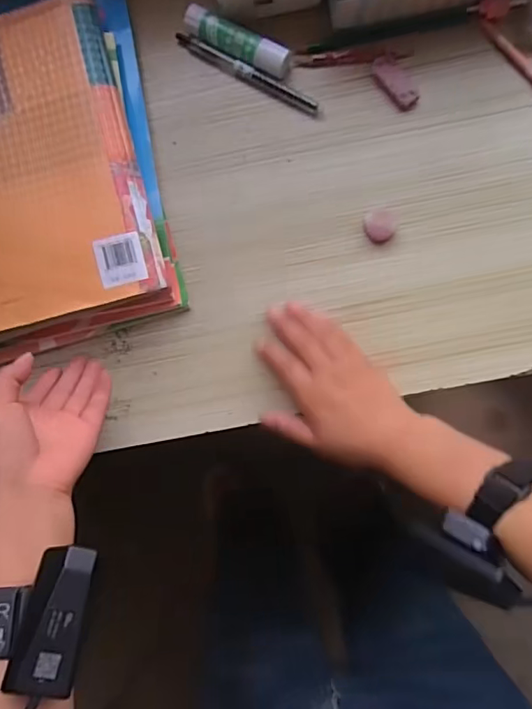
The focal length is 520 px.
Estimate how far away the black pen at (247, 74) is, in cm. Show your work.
Opposite edges: (175, 37), (319, 111)
Real size across the line of sight ~ 14.5 cm
Apparent size = sqrt((319 - 175)**2 + (111 - 37)**2) = 162 px
Depth = focal length * real size / apparent size = 520 * 14.5 / 162 = 46.5 cm
